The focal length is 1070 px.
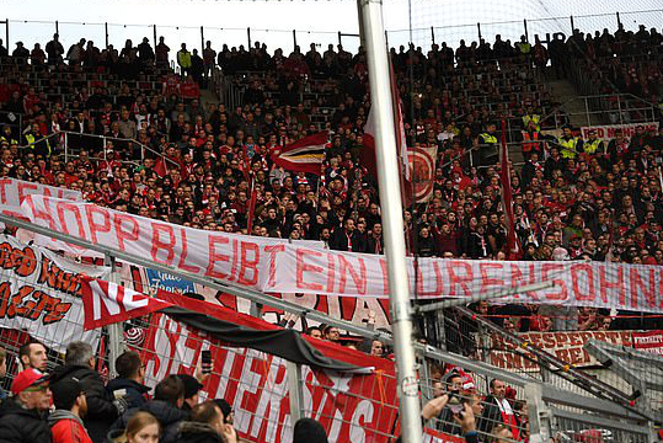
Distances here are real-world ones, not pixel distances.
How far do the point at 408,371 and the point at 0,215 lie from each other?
463cm

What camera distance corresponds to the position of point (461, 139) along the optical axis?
75.0 feet

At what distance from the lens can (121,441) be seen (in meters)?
5.82

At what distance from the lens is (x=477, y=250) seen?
16703mm

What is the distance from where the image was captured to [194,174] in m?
18.5

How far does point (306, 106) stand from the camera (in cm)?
2572

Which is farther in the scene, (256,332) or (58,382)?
(256,332)

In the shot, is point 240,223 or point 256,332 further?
point 240,223

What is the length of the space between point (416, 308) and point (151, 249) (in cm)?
767

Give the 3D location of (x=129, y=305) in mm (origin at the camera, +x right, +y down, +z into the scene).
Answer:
(-1522, 635, 8066)

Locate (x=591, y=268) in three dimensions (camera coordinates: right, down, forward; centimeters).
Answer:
(364, 66, 1505)

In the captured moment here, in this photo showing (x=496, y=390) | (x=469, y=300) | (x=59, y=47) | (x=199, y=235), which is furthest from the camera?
(x=59, y=47)

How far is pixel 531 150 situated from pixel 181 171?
25.2ft

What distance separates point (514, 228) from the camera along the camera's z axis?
57.2 feet

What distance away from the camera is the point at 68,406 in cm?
632

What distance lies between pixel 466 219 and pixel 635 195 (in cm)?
377

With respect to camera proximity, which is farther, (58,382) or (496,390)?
(496,390)

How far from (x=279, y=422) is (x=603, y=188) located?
13228 millimetres

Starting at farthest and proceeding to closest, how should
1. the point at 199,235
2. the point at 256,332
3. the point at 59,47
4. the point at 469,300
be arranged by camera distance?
the point at 59,47 → the point at 199,235 → the point at 256,332 → the point at 469,300

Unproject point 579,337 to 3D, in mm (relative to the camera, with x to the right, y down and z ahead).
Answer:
(3260, 1525, 14095)

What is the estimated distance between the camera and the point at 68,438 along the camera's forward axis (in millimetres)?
6070

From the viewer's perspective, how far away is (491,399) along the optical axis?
27.0 feet

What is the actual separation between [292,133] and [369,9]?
699 inches
